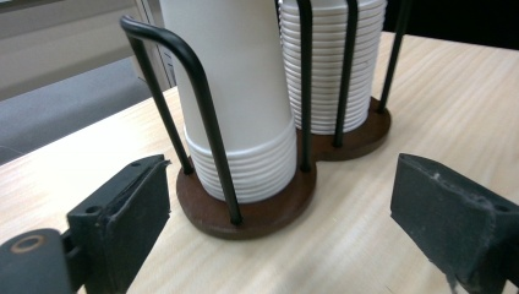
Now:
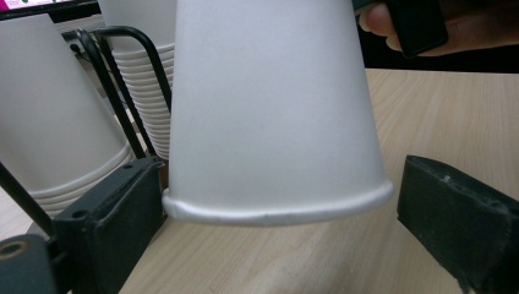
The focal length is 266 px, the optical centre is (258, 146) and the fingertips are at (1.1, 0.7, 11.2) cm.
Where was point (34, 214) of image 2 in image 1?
[222, 176]
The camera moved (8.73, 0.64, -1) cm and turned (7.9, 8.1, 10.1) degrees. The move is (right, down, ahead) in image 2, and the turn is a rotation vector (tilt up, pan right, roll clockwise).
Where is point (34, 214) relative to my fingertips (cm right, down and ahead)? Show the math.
In image 1: (222, 176)
Lens distortion: small
Without the rotation = (222, 176) rotated by (-7.9, -8.1, -10.1) degrees = (191, 225)
Parallax in x = 191 - 34 = 157 px
Pixels from centre = 191 - 258 = -67 px
Depth = (focal length * move right - pixels from centre * move ahead) / parallax = (266 * 8.73 - (-67) * (-1)) / 157 = (2322.18 - 67) / 157 = 2255.18 / 157 = 14.4 cm
Right of the camera ≈ -12.3 cm
Down from the camera ≈ 3.7 cm
Offset = (right, down, depth) - fingertips = (-12.3, 3.7, 14.4) - (1.1, 0.7, 11.2) = (-13.4, 3.0, 3.2) cm
Between the fingers? no
